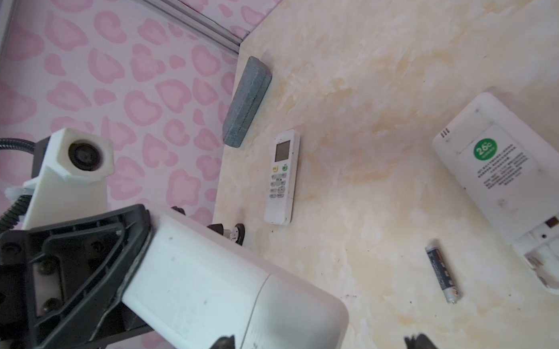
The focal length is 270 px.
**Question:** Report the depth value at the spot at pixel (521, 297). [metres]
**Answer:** About 0.15 metres

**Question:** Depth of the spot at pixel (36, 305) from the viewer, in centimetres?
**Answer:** About 15 centimetres

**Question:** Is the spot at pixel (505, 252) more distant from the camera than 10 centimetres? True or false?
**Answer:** True

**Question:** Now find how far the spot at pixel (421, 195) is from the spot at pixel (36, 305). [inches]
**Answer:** About 10 inches

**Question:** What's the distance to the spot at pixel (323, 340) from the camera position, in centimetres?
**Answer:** About 10 centimetres

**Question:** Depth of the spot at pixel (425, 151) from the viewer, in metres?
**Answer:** About 0.23 metres

